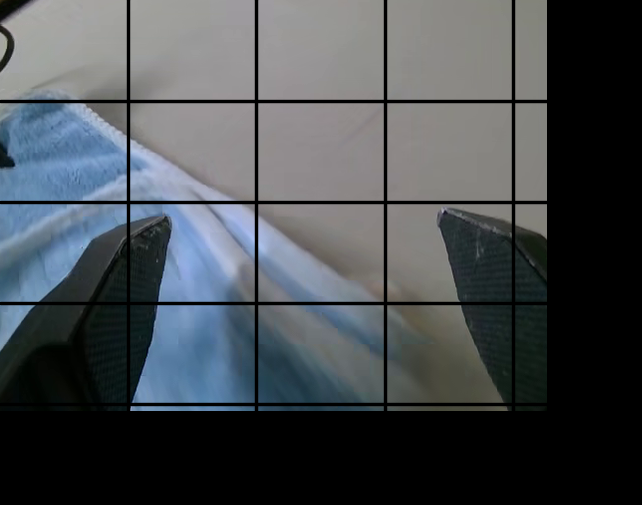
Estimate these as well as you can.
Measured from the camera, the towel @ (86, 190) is 19.2cm away.
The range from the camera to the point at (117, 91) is 28.7cm.
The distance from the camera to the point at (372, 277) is 12.9cm.
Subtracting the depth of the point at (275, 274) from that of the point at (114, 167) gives 6.9cm.
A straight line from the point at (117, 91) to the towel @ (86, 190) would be 12.5cm long.
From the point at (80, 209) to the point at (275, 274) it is 10.2cm.
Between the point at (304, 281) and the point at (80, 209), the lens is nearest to the point at (304, 281).
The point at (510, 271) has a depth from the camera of 7.3cm.
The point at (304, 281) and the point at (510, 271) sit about 6.3cm from each other.
